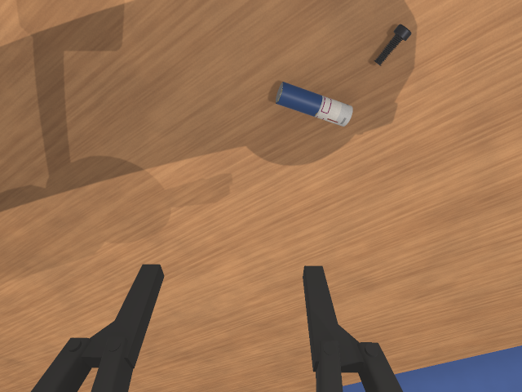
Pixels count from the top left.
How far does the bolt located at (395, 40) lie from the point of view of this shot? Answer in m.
0.173m
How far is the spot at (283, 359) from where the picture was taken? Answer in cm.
44.2cm
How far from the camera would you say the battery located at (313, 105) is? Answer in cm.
18.8cm
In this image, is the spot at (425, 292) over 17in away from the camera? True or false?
False
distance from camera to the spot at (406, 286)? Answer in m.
0.332m
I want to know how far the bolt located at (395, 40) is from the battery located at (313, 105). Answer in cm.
5.8cm
